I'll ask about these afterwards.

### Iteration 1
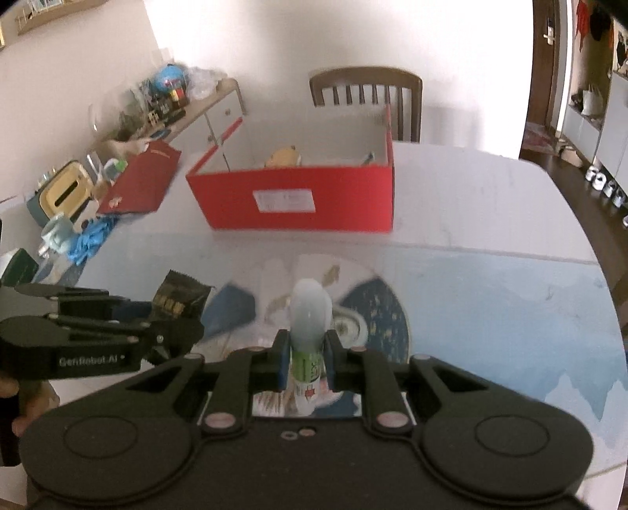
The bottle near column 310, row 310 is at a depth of 132 millimetres.
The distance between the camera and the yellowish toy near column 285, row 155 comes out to 432 millimetres.
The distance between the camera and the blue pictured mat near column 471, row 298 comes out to 294 millimetres.
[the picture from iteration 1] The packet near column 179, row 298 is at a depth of 204 millimetres.
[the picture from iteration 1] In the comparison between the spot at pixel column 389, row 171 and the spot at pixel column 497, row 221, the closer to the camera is the spot at pixel column 389, row 171.

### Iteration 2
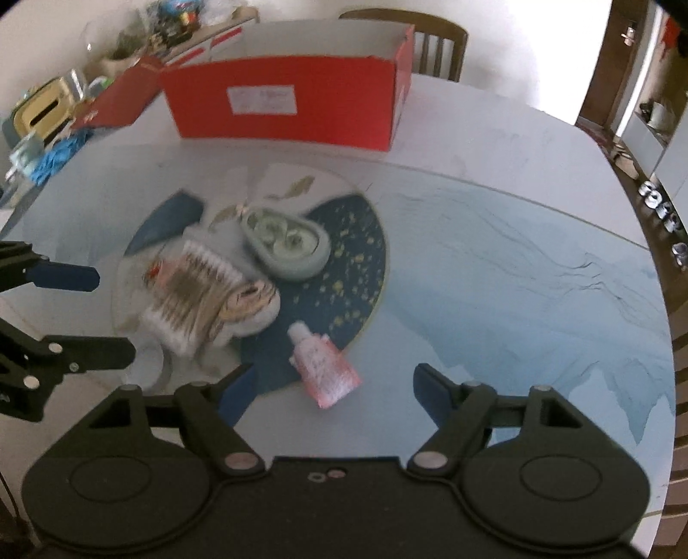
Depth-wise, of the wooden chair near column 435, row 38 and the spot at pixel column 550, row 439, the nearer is the spot at pixel column 550, row 439.
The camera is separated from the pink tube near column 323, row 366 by 174 millimetres.

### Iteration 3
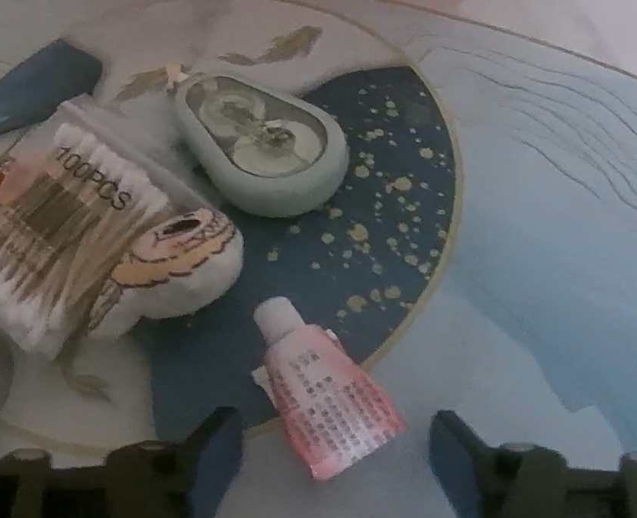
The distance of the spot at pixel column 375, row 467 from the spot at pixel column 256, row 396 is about 42 millimetres.
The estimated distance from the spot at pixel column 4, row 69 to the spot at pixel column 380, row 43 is 203 millimetres.

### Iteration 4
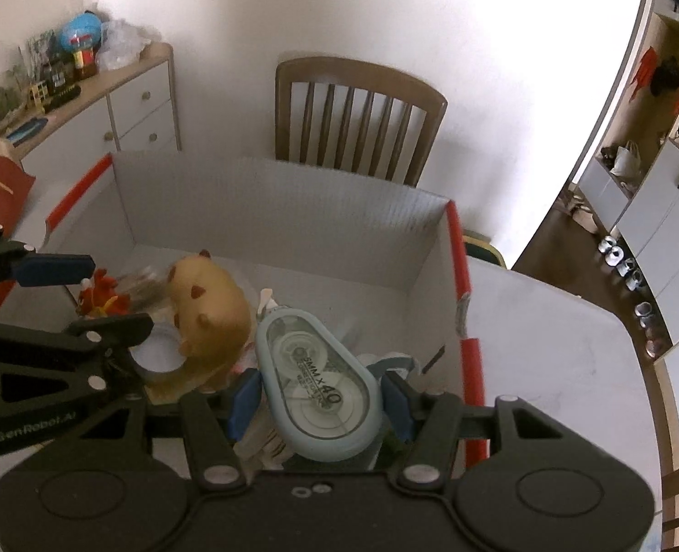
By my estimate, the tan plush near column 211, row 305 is 184 millimetres from the camera.
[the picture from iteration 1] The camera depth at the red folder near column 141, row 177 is 568 millimetres.
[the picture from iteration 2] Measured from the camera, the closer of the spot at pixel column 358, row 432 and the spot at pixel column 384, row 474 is the spot at pixel column 384, row 474.
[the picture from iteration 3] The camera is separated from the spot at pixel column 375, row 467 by 159 millimetres.
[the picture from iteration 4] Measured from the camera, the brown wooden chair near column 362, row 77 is 791 millimetres away.
